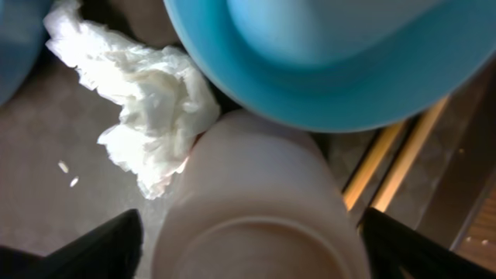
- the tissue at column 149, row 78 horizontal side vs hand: left
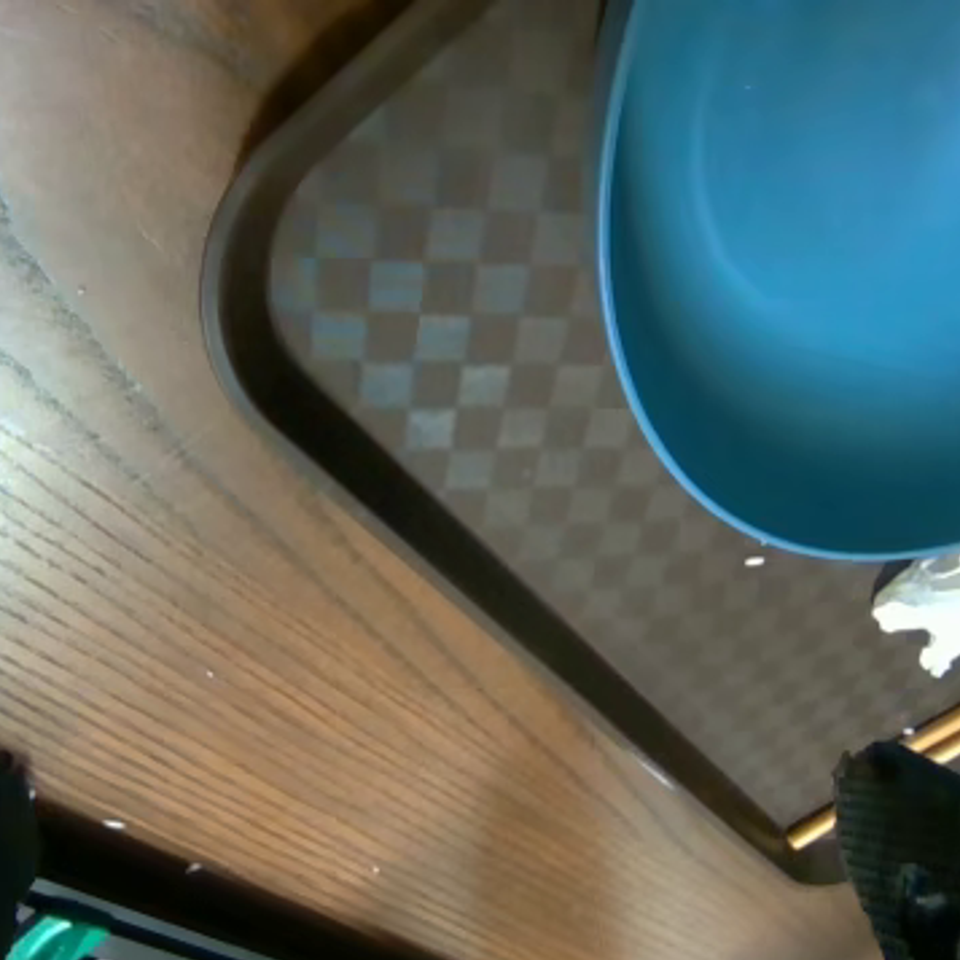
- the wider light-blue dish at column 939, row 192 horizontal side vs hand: right
